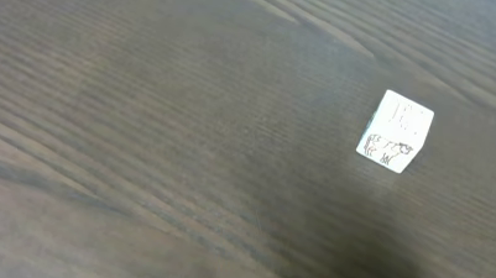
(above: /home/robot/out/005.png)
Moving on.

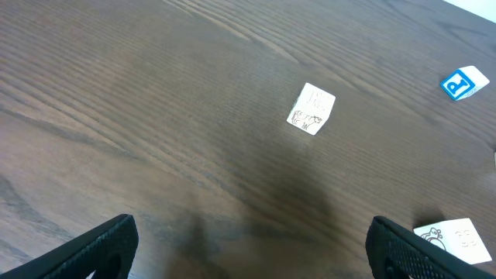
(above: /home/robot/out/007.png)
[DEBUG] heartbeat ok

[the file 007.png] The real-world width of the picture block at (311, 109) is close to 3.1cm.
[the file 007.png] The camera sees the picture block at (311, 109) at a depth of 21.7cm.
